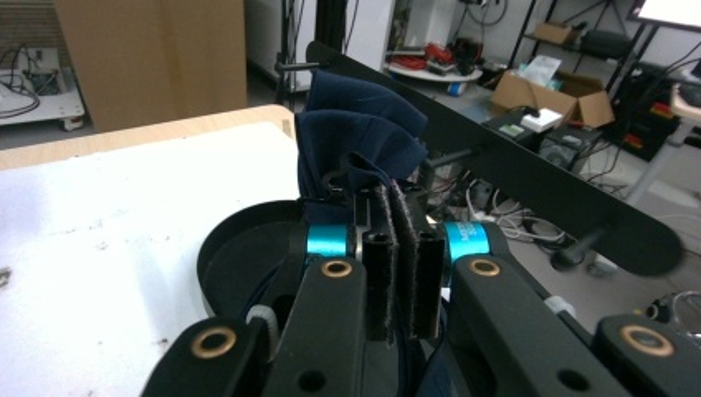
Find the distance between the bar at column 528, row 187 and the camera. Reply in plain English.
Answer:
0.5 ft from the camera.
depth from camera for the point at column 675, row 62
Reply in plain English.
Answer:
I'd say 7.3 ft.
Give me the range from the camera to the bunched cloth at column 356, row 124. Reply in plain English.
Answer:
About 0.3 ft.
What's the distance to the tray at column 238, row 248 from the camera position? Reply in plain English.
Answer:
Around 1.1 ft.
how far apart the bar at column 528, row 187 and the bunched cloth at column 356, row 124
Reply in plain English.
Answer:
0.3 ft
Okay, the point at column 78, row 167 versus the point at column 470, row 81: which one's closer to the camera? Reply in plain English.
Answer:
The point at column 78, row 167 is nearer.
